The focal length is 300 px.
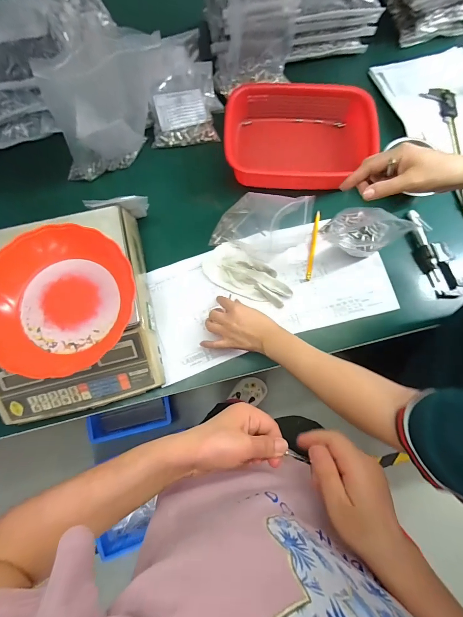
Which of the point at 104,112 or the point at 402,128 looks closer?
the point at 104,112

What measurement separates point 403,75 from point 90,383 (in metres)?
0.867

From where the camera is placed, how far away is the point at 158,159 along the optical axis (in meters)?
0.639

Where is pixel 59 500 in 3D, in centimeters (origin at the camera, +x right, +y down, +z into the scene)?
(-14.9, 16.7, 26.1)

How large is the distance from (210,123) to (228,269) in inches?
12.67

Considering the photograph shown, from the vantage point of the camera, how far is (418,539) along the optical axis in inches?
61.64

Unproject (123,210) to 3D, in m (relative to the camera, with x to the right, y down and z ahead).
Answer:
(-0.183, -0.165, 0.507)

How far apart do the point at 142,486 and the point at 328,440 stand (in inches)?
7.21

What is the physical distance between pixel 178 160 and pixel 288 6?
1.101 feet

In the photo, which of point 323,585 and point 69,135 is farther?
point 69,135

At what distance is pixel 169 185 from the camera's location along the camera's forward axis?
0.660 meters

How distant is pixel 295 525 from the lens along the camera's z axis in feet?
0.790

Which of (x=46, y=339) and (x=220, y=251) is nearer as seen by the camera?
(x=46, y=339)

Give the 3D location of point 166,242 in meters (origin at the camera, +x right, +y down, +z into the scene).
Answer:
(-0.150, -0.151, 0.695)

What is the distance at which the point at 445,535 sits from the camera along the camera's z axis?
1558 millimetres

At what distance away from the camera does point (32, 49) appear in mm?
525

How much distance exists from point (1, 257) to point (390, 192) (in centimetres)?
52.5

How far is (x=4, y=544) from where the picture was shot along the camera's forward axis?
0.800 ft

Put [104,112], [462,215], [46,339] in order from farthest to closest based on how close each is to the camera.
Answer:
[462,215], [104,112], [46,339]

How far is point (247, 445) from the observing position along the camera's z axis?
27.7cm

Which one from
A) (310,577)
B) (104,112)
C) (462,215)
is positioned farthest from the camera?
(462,215)

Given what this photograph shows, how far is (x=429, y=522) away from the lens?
1.583 m

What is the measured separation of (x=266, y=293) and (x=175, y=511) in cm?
35.4
